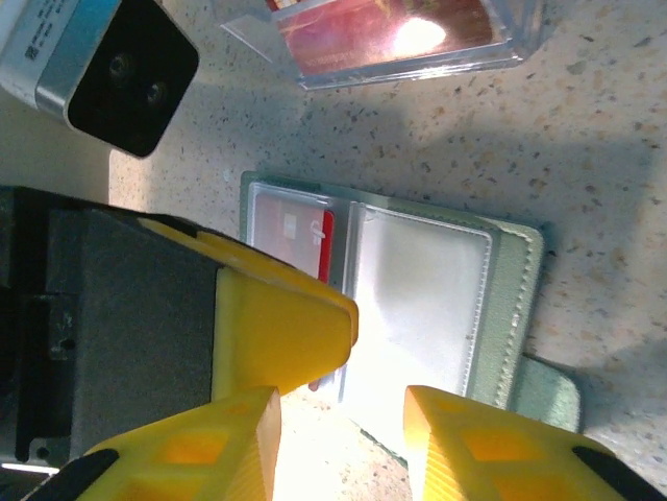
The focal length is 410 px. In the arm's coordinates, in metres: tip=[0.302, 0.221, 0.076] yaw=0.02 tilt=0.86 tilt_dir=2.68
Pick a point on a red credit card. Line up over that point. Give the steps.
Red credit card: pixel (293, 230)
Going straight down, the gripper lands at: (471, 346)
Gap right in the image ≈ -0.084 m
Gap up in the image ≈ 0.036 m
Image right, in the arm's axes = (cos(yaw), sin(yaw)) = (cos(0.02), sin(0.02)) = (1.000, 0.020)
Image up, in the arm's axes = (-sin(yaw), cos(yaw)) = (-0.020, 1.000)
Move = gap right · image right + gap up · image up = -0.084 · (1.000, 0.020) + 0.036 · (-0.020, 1.000) = (-0.085, 0.034) m
Goal = tip + move = (0.302, 0.221) + (-0.085, 0.034) = (0.217, 0.255) m
Length of the move = √((-0.085)² + 0.034²) = 0.092 m
Lined up already (within 0.02 m)? 0.092 ≥ 0.02, so no
